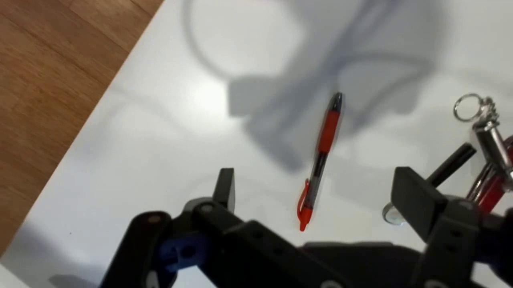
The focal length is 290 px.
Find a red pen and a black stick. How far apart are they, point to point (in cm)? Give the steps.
Red pen: pixel (320, 162), depth: about 30.1 cm
Black stick: pixel (453, 162), depth: about 30.3 cm
Offset in the image plane: about 13.7 cm
Depth offset = 30.3 - 30.1 = 0.2 cm
Total distance = sqrt(offset in the image plane^2 + depth offset^2) = sqrt(13.7^2 + 0.2^2) = 13.7 cm
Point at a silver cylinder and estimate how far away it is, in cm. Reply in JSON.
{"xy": [491, 141], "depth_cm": 29.1}
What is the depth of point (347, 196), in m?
0.32
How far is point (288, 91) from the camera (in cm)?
28.0
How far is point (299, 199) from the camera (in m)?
0.32
